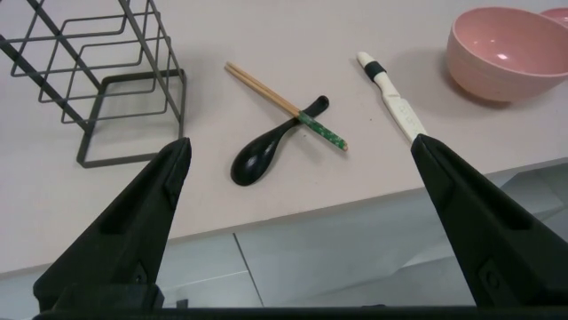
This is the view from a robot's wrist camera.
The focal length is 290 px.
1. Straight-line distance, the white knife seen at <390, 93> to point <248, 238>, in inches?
about 10.2 inches
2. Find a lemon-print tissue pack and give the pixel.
I don't see a lemon-print tissue pack.
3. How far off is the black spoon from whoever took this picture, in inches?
about 12.2 inches
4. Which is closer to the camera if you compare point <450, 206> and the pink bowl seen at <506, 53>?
point <450, 206>
